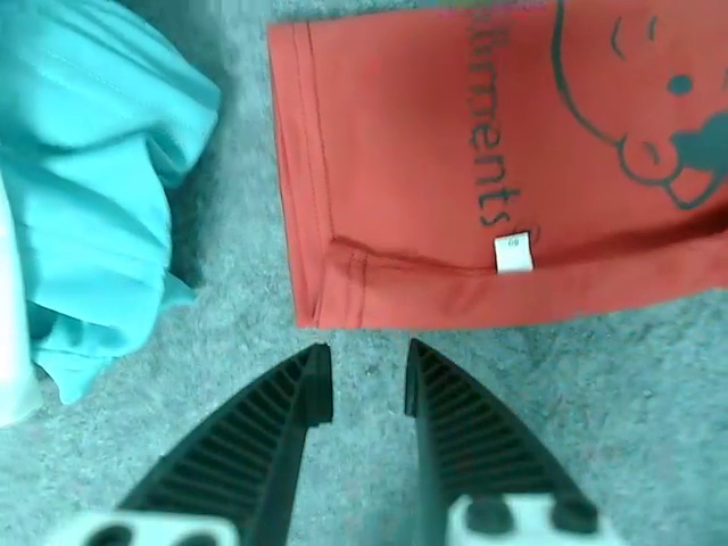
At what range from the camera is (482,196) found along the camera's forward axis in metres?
0.220

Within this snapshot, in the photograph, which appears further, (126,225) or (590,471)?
(590,471)

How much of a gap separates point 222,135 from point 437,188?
0.310 feet

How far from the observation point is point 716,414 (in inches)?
9.97

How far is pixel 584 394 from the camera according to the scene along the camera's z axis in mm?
249

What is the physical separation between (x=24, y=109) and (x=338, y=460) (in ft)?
0.645

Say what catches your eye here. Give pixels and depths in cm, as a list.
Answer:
- teal shirt [90, 171]: 17.8 cm

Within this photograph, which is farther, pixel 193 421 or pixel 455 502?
pixel 193 421

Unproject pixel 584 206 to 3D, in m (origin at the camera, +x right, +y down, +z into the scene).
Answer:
(0.096, -0.029, 0.223)

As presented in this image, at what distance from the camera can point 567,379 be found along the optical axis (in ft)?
0.813

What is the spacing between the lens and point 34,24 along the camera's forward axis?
16.1cm

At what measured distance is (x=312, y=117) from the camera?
212 millimetres

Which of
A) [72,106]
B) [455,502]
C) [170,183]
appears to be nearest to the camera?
[455,502]

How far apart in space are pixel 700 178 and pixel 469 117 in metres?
0.104

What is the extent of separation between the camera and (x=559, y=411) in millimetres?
251

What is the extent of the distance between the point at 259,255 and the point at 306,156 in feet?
0.163

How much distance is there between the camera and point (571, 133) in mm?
216

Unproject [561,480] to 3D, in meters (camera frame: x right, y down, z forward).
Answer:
(0.032, 0.033, 0.083)
